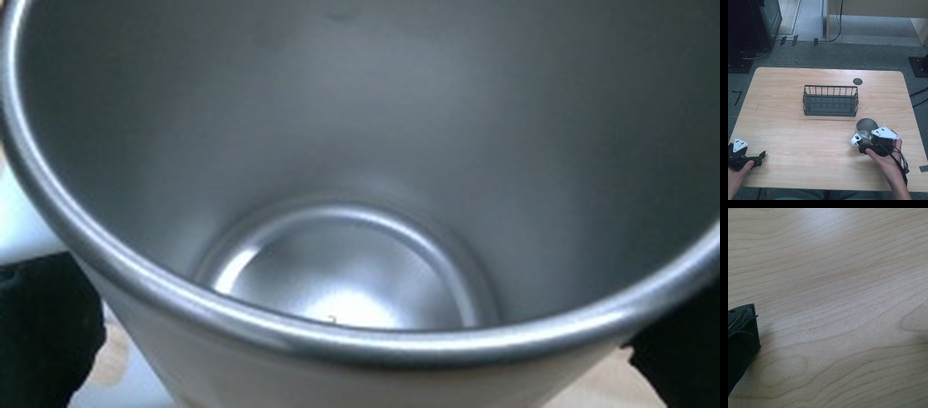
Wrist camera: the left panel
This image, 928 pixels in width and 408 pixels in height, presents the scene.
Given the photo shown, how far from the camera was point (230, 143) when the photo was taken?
0.11m

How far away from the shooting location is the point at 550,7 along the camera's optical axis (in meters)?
0.09

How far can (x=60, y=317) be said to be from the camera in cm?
7.9

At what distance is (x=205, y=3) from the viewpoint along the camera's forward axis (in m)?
0.09

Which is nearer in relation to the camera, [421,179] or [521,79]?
[521,79]

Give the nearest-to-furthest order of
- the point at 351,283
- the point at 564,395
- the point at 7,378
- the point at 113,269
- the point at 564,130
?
the point at 113,269
the point at 7,378
the point at 564,130
the point at 351,283
the point at 564,395

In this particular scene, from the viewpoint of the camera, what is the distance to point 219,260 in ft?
0.39

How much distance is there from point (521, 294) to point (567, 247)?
0.043 ft

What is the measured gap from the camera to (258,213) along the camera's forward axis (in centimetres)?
12.3

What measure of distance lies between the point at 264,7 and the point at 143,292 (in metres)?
0.06

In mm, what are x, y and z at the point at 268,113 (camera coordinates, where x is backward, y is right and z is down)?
(-107, -17, -16)

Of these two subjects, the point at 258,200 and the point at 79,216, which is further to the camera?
the point at 258,200

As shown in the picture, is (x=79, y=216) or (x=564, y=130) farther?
(x=564, y=130)

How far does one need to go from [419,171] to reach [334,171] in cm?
1.7

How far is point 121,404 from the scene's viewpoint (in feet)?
0.40

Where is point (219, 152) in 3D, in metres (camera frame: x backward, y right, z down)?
(-0.105, -0.025, -0.009)

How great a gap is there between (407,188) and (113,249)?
0.265 feet

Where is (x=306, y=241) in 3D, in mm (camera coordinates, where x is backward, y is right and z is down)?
(-126, -11, 8)

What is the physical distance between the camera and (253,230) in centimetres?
12.4

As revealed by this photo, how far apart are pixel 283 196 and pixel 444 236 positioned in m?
0.03

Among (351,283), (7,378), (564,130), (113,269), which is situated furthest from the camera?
(351,283)

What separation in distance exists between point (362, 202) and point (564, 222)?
4.5cm

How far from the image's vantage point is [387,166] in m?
0.12
